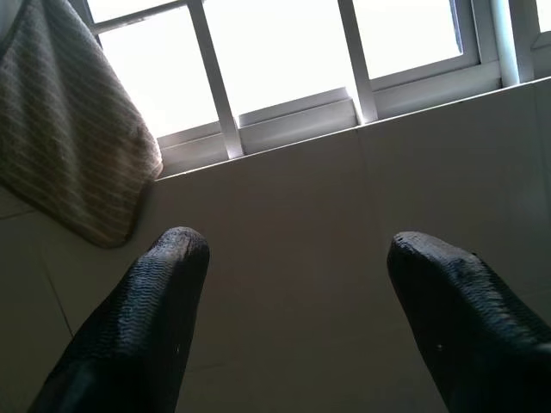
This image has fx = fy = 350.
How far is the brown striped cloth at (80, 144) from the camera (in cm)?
39.9
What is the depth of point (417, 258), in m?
0.080
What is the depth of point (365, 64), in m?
0.407
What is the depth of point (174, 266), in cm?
7.5
